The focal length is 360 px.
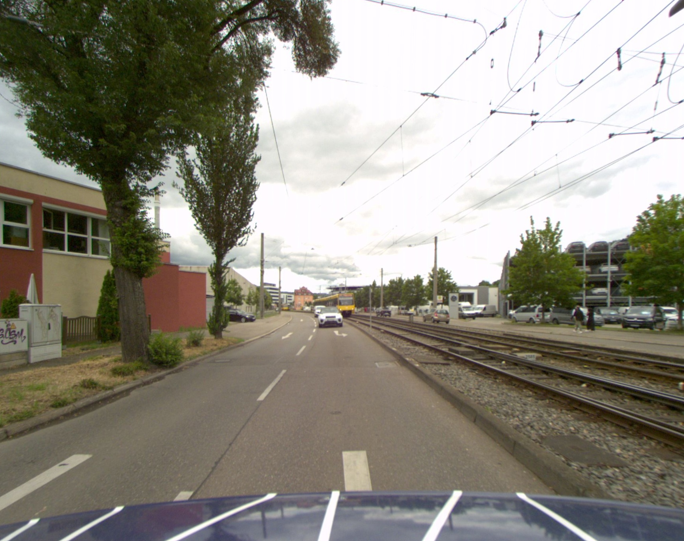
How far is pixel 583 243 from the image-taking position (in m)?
45.6

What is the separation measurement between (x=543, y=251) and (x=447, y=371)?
1253 inches

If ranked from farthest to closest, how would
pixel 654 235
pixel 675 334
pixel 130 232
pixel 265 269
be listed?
pixel 265 269 → pixel 654 235 → pixel 675 334 → pixel 130 232

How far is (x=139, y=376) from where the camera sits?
8.14m

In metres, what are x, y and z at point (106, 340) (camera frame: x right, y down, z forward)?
(-9.23, 2.73, 13.67)

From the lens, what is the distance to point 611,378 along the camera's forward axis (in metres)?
8.36

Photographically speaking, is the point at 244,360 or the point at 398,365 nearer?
the point at 398,365

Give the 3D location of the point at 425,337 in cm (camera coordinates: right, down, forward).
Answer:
(432, 357, 1884)

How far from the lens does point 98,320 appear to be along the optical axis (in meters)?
13.6

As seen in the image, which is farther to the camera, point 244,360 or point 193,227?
point 193,227

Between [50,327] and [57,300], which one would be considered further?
[57,300]

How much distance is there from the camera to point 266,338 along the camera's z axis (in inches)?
836

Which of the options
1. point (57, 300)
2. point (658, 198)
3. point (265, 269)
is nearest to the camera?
point (57, 300)

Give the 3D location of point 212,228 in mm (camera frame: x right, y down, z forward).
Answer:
(-5443, -1689, 15204)

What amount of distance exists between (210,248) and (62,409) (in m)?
10.5

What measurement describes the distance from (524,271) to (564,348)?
2109cm

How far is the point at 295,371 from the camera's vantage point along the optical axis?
939 centimetres

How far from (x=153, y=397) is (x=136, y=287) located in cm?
299

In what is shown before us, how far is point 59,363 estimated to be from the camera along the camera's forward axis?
1027 centimetres

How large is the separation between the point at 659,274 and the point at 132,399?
26.3 m

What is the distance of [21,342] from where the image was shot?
30.1 ft

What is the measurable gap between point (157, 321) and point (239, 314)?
19020 millimetres

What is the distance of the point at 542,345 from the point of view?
49.8ft
